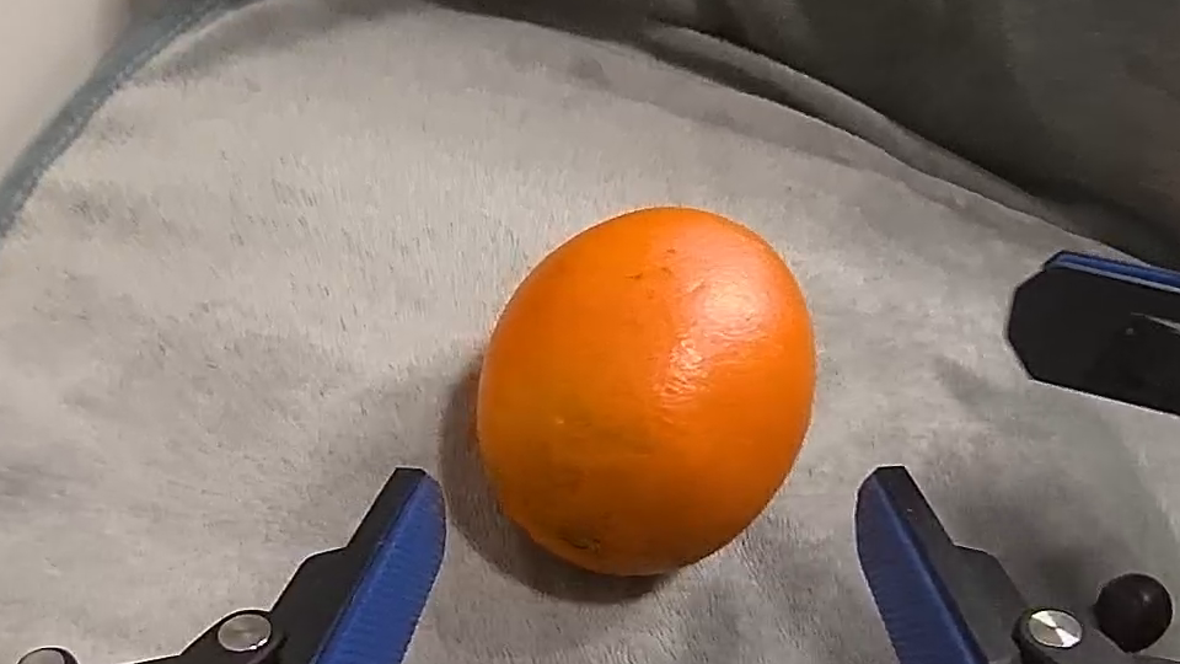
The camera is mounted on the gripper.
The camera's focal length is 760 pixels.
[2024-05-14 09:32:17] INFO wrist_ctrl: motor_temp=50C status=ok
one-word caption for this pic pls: Fruit
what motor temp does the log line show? 50C
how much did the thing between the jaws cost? Can't tell from a photo.
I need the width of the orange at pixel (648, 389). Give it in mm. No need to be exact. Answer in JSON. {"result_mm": 60}
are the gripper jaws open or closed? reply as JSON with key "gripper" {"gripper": "open"}
